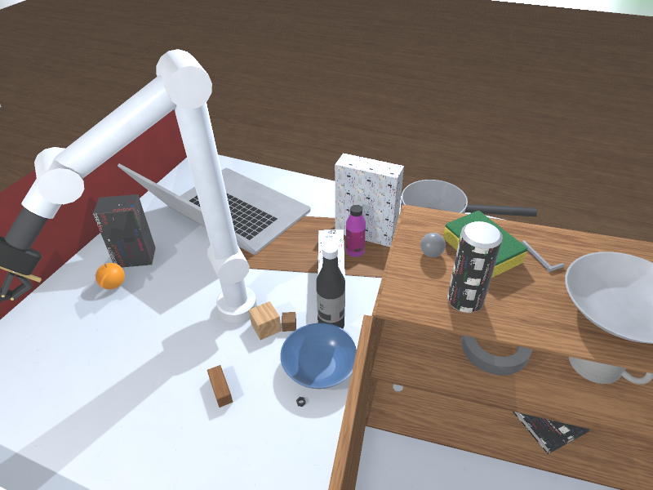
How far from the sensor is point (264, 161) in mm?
2785

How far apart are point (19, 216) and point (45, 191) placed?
0.068m

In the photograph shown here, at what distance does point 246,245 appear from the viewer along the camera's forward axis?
125.3 centimetres

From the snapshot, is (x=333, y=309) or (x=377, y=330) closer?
(x=377, y=330)

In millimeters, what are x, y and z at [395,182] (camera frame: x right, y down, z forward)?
(162, -146, 1178)

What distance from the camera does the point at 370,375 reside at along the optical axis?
0.833 metres

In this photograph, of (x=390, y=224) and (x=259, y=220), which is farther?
(x=259, y=220)

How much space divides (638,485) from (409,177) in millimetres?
1950

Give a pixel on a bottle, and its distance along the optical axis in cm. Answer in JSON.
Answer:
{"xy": [330, 288], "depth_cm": 101.3}

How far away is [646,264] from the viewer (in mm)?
754

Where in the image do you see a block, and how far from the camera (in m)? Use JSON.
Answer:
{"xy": [219, 386], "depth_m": 0.978}

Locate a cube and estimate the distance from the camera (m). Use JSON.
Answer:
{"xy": [265, 320], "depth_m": 1.074}

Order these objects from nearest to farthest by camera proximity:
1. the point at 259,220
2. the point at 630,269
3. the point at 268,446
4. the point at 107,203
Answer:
1. the point at 630,269
2. the point at 268,446
3. the point at 107,203
4. the point at 259,220

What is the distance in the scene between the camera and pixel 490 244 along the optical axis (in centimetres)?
64.2

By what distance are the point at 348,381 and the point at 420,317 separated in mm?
351

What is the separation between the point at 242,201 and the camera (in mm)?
1451

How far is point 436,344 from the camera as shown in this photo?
0.884m

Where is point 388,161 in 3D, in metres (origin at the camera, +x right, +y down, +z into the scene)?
(0.339, -0.460, 2.765)

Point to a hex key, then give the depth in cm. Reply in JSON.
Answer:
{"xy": [542, 260], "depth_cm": 80.0}

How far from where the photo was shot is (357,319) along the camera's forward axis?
1137mm

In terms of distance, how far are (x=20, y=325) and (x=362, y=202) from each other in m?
0.841
